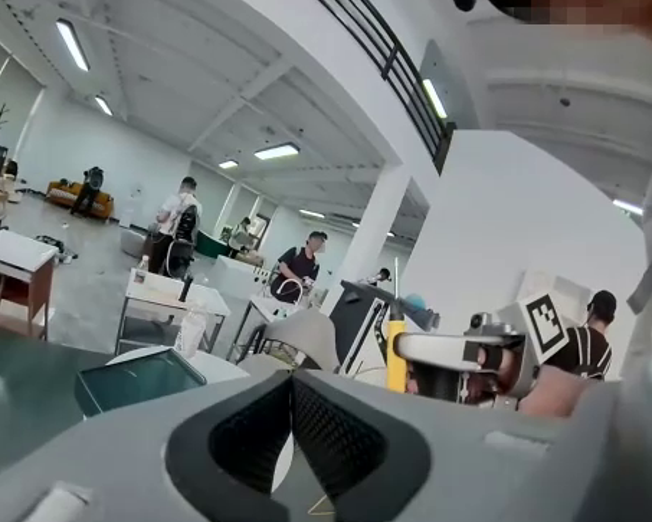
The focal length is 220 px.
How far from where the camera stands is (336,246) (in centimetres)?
534.0

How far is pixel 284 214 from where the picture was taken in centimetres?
532.4

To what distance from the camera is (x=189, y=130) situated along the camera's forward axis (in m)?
3.56

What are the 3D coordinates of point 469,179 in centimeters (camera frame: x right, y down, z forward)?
(189.1, -105.5, 255.0)

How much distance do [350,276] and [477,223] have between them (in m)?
1.70

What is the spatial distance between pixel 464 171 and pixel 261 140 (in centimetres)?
315.7

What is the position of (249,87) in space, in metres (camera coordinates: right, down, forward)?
(-0.733, -1.838, 1.827)

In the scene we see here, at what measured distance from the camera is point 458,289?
2.33 metres

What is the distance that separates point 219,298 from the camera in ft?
5.11

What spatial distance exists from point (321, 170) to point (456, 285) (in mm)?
2817

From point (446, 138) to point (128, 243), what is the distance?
5.56 metres

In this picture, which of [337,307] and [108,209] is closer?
[337,307]

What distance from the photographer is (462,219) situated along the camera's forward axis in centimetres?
251.1

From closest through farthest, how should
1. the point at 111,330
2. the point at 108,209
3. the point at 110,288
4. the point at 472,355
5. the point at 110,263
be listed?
the point at 472,355
the point at 111,330
the point at 110,288
the point at 110,263
the point at 108,209

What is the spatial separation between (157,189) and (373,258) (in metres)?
5.07

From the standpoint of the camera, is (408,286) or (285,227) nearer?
(408,286)

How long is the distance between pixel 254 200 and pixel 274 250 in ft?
4.42

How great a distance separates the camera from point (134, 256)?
116.86 inches

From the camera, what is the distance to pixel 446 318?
2314 mm

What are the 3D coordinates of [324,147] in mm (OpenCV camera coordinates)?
(11, -1652, 2970)

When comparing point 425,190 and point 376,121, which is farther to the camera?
point 425,190

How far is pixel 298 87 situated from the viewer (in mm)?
1869

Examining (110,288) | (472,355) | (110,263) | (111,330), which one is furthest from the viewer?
(110,263)
